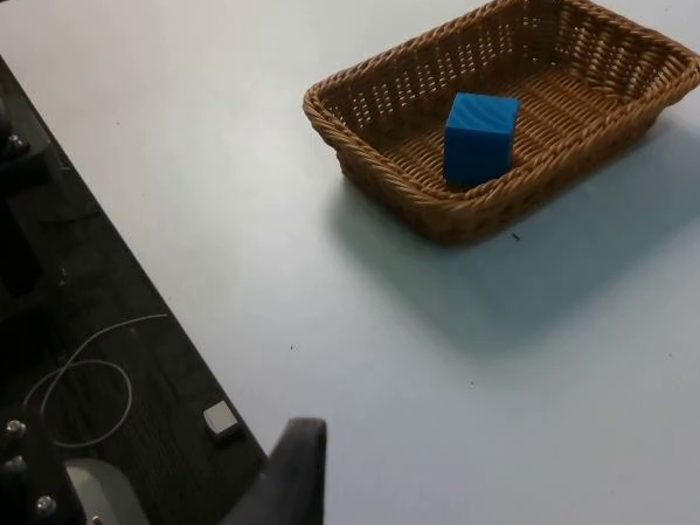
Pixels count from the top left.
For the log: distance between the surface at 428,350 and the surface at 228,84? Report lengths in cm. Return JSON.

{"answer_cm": 37.3}

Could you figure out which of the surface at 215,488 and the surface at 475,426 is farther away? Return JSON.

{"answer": "surface at 215,488"}

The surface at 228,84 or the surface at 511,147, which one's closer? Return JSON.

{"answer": "surface at 511,147"}

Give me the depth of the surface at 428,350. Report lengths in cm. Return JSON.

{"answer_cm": 47.3}

